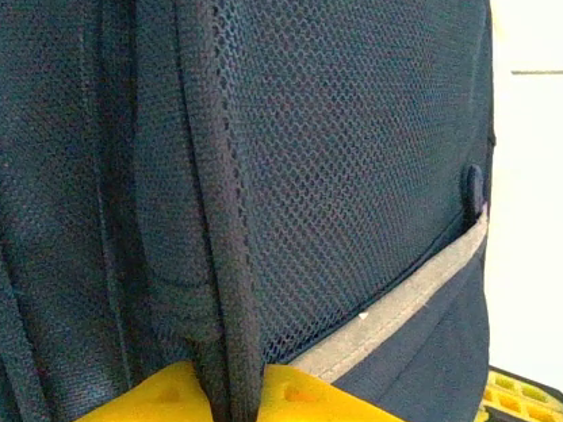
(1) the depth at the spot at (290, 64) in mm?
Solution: About 101 millimeters.
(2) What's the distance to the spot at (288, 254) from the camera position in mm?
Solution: About 106 millimeters.
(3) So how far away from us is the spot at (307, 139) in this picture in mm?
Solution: About 109 millimeters.
